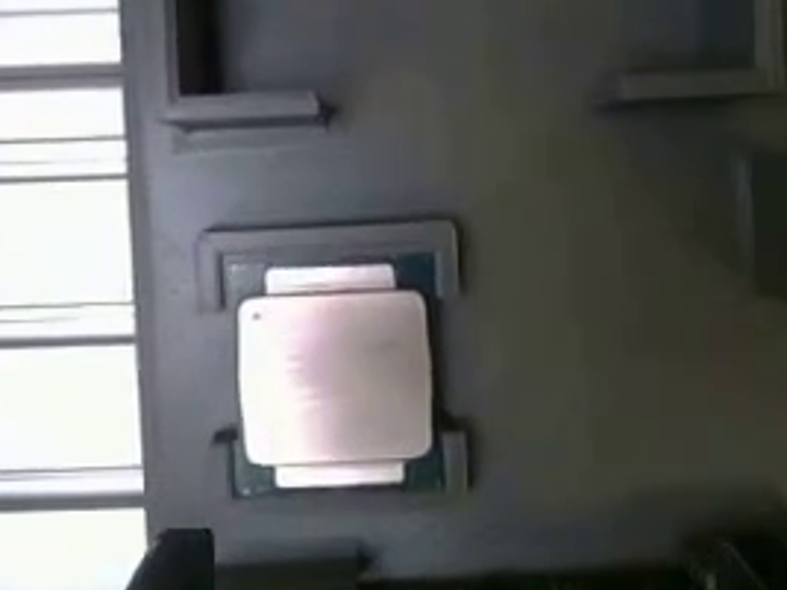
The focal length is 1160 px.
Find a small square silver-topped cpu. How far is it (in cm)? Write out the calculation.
Location: (330, 365)
Endpoints: (239, 392), (430, 385)
Size in pixels = √((430 - 239)² + (392 - 385)²) = 191 px
True size ≈ 4.1 cm
Depth = focal length × true size / size in pixels = 1160 × 4.1 / 191 = 24.9 cm
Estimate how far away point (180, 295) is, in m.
0.26
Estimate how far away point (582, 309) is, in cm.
26.6
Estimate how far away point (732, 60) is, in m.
0.24
